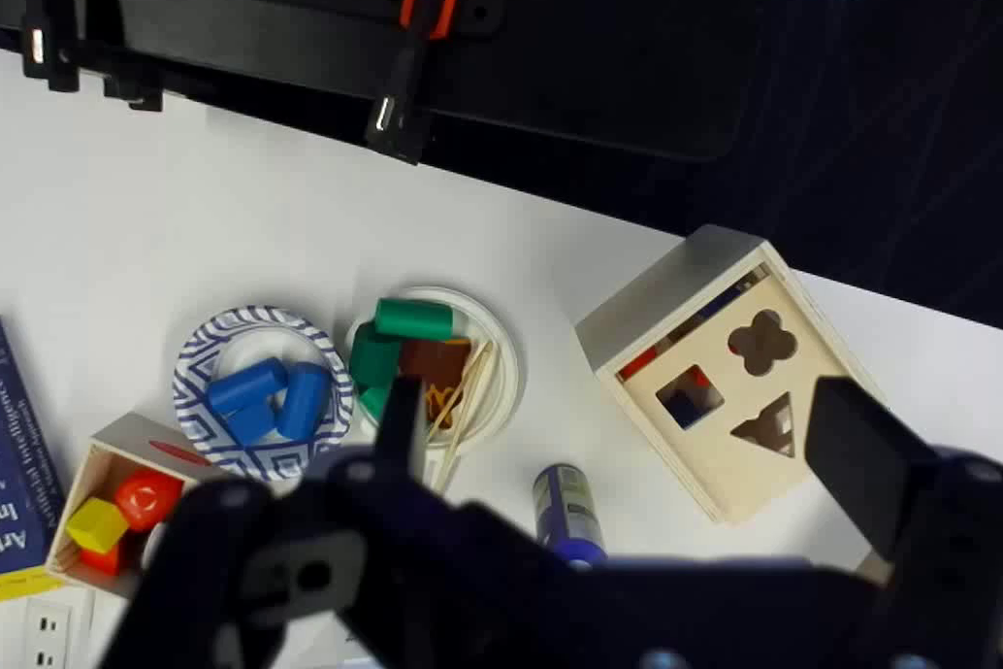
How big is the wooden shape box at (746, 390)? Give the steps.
Physical size ≈ 19.1 cm
Endpoints: (651, 267), (807, 469)
Apparent size = √((807 − 651)² + (469 − 267)²) = 255 px
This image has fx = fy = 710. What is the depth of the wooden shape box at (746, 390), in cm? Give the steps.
Depth = focal length × physical size / apparent size = 710 × 19.1 / 255 = 53.2 cm
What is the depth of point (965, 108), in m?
1.352
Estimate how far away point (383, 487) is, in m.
0.111
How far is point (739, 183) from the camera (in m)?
1.386
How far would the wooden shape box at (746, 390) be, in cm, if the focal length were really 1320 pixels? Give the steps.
Depth = focal length × physical size / apparent size = 1320 × 19.1 / 255 = 98.9 cm
